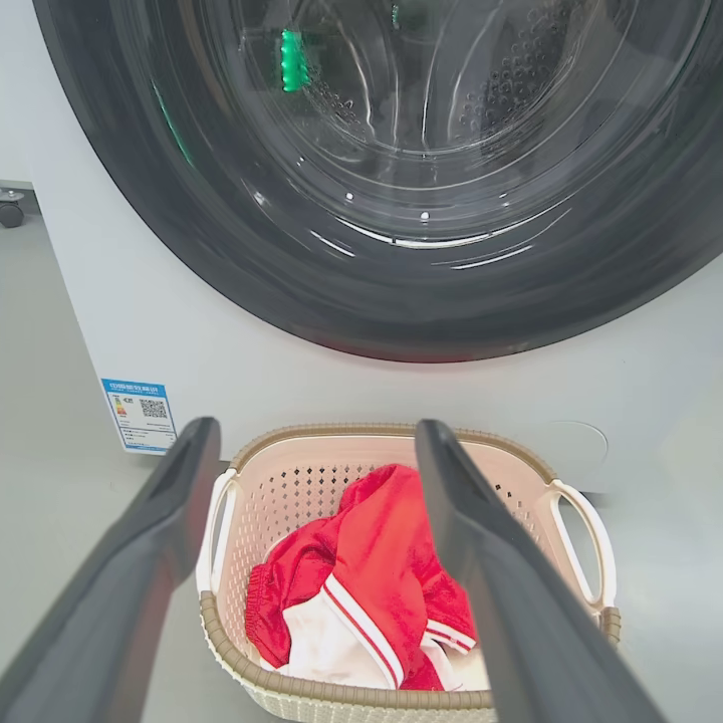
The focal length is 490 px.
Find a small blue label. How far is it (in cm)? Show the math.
Position in the image: (141, 413)
Edge pixels: (115, 421), (169, 405)
Apparent span = √((169 - 115)² + (421 - 405)²) = 56 px
Physical span ≈ 6.3 cm
Depth = focal length · physical span / apparent span = 490 · 6.3 / 56 = 55.1 cm
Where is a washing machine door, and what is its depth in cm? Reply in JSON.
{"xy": [388, 300], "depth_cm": 39.6}
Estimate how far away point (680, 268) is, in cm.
34.1
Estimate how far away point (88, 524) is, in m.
0.473
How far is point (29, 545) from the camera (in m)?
0.446
